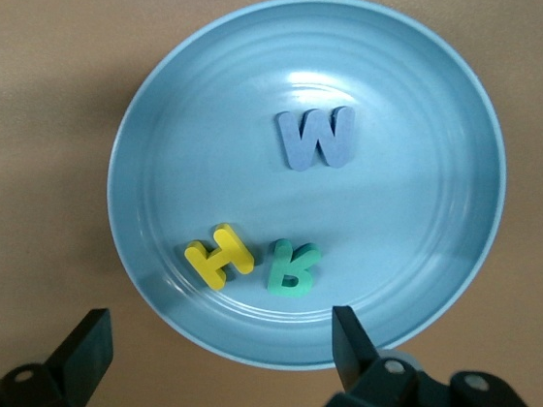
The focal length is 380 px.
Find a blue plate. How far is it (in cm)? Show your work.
Pixel: (158, 116)
Edge pixels: (114, 242), (498, 121)
Size in the image = √((498 − 114)² + (242 − 121)²) = 403 px
Real size ≈ 19.6 cm
Depth = focal length × real size ÷ size in the image = 380 × 19.6 ÷ 403 = 18.5 cm
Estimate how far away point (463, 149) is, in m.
0.190
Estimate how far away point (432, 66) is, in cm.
17.5
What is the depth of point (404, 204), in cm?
20.7
